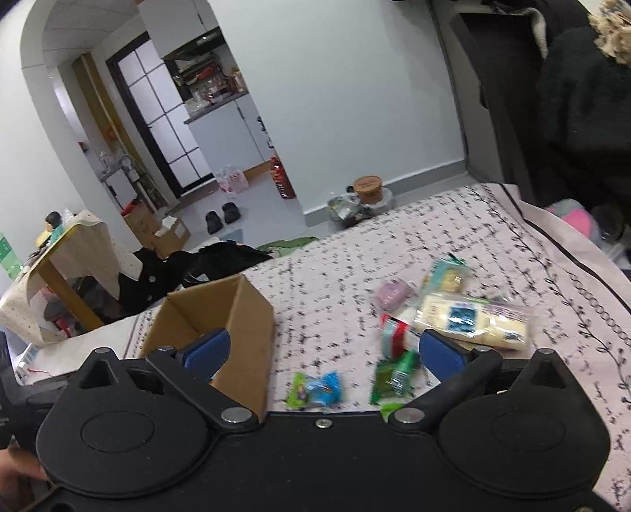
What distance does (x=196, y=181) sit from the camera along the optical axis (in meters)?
3.001

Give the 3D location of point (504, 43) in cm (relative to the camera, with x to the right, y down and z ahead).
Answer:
(28.6, -34.3, 30.2)

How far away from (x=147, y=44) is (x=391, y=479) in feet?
11.483

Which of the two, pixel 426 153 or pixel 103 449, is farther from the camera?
pixel 426 153

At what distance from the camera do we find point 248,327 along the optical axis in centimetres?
34.0

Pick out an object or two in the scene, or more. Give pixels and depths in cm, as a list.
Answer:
- long yellow packet (469, 319): 25.7 cm
- box (245, 315): 34.5 cm
- green-blue packet (315, 388): 29.3 cm

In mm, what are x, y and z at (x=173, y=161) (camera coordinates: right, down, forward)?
(-1648, -1088, 2827)

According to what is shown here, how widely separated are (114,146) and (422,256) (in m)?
3.393

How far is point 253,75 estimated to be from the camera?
3.608 ft

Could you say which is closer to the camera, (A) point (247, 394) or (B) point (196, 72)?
(A) point (247, 394)

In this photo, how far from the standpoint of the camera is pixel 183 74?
2245mm

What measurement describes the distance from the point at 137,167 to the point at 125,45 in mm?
1447

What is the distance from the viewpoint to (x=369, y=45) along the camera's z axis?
3.417 feet

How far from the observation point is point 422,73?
1.122 metres

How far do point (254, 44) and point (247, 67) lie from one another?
0.116m

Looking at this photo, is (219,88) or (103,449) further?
(219,88)

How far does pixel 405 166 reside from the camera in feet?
4.613

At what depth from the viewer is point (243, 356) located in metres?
0.310
